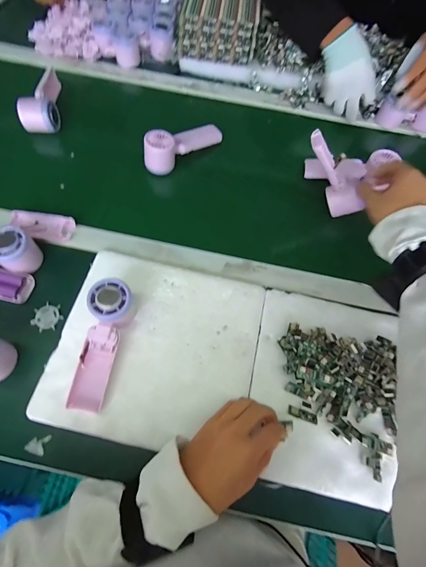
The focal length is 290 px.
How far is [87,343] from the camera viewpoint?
379 millimetres

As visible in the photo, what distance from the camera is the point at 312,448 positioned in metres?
0.366

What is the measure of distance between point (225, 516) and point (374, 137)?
0.776 meters

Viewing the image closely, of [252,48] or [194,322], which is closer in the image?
[194,322]

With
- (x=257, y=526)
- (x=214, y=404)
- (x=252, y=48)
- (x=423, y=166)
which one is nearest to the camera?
(x=214, y=404)

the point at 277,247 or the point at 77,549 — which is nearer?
the point at 77,549

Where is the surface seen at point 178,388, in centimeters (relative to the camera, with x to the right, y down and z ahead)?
(-4.5, 13.7, 38.0)

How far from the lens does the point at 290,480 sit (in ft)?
1.166

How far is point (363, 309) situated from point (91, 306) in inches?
15.52

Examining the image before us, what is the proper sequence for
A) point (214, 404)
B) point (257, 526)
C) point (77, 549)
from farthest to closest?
point (257, 526)
point (214, 404)
point (77, 549)

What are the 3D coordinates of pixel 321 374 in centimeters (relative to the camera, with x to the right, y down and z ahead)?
(13.9, 11.6, 37.2)

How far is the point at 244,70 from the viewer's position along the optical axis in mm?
651

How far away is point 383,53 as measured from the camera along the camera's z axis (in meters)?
0.607

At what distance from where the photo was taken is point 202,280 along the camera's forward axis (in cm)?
44.9

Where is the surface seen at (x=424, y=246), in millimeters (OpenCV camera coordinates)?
(226, -39, 311)

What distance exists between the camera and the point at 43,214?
487 mm

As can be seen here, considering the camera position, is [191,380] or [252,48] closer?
[191,380]

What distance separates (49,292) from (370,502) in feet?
1.665

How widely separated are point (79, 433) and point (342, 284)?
43.4 cm

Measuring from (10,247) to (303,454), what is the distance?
1.572ft

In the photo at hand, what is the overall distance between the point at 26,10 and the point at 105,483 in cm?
107.2

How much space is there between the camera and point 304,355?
386 millimetres

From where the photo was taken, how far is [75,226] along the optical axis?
18.97 inches
